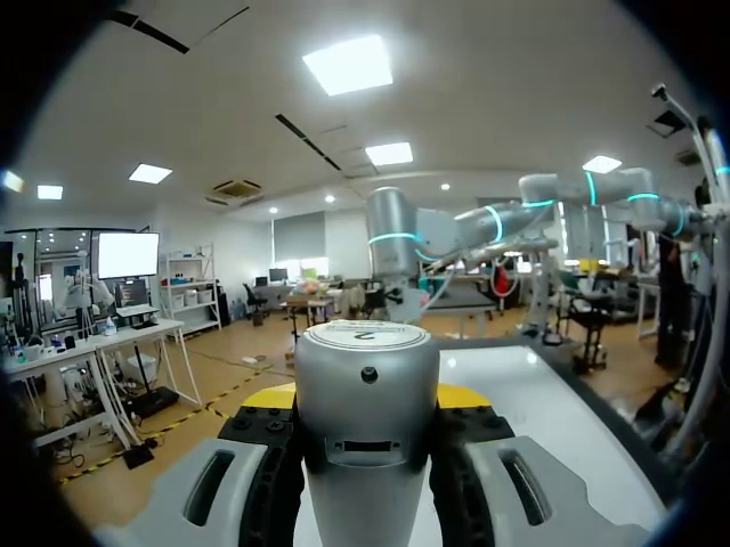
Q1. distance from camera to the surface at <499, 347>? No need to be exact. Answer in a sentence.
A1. The range from the camera to the surface at <499, 347> is 70 cm.

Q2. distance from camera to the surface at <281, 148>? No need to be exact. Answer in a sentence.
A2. The range from the camera to the surface at <281, 148> is 257 cm.

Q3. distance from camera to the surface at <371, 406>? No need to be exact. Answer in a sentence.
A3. The range from the camera to the surface at <371, 406> is 7 cm.

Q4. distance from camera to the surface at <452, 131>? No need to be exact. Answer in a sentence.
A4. The range from the camera to the surface at <452, 131> is 243 cm.

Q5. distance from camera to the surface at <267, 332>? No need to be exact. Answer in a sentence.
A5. The range from the camera to the surface at <267, 332> is 391 cm.

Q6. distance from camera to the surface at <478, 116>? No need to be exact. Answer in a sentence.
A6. The range from the camera to the surface at <478, 116> is 203 cm.

